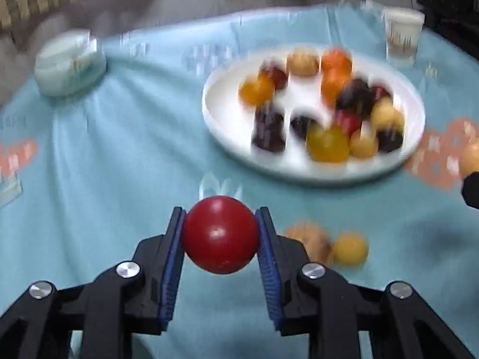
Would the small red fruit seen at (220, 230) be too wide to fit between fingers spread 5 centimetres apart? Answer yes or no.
No.

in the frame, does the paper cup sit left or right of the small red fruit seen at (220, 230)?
Right.

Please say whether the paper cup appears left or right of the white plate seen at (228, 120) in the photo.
Right.

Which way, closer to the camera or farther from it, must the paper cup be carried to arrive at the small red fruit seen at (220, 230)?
Closer.

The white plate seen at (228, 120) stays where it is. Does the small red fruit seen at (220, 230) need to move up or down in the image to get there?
Up.

